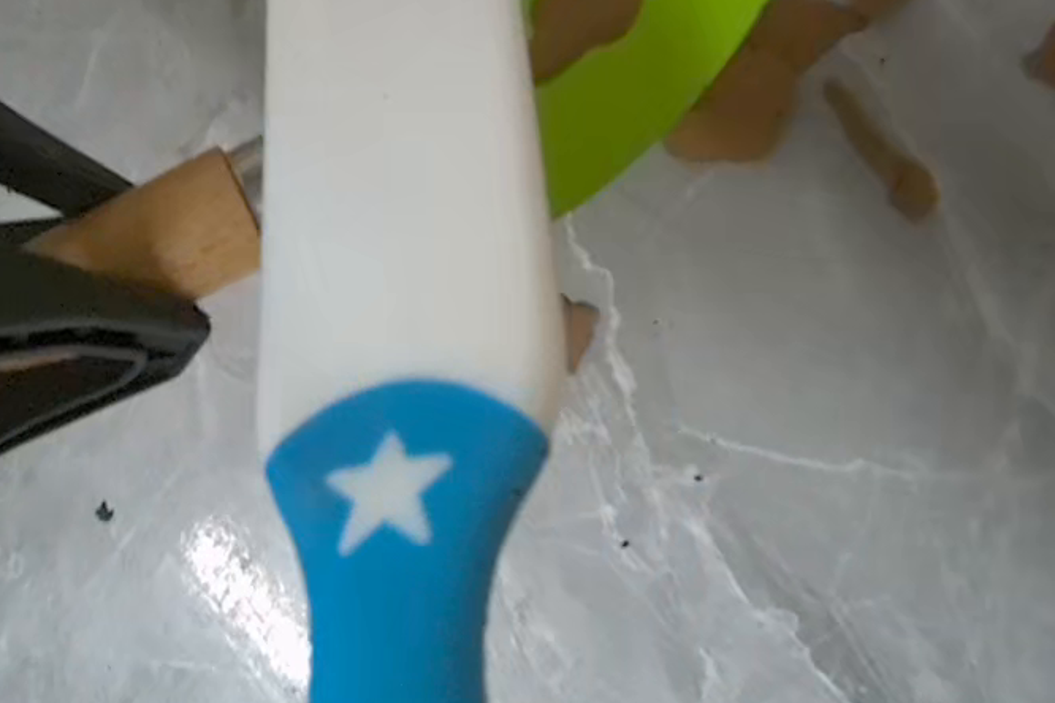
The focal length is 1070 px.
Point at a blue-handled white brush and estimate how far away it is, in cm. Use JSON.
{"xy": [409, 312], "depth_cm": 11.4}
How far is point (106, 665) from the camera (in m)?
0.31
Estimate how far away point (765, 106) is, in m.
0.28
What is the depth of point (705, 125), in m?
0.28
